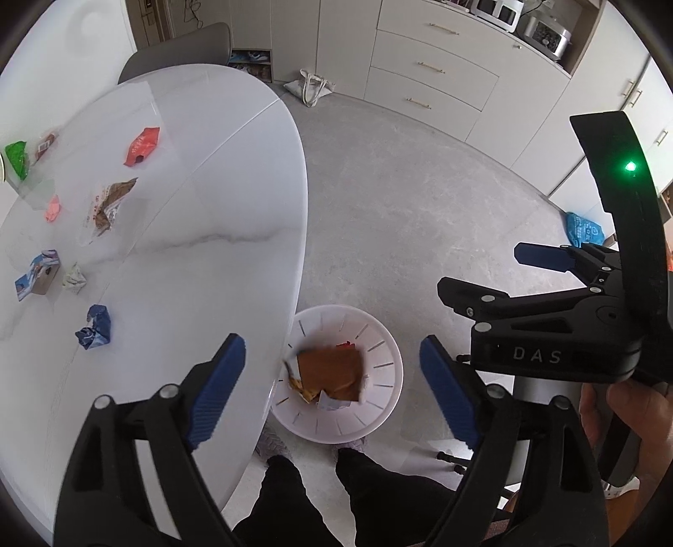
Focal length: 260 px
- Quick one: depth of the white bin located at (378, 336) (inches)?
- 19.1 inches
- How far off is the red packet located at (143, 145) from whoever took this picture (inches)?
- 11.7 inches
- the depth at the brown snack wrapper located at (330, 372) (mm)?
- 584 millimetres
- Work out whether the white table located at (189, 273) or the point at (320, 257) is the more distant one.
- the point at (320, 257)
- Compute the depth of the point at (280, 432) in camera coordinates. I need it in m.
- 0.805 metres
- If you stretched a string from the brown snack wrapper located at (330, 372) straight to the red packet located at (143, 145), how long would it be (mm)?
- 603 millimetres
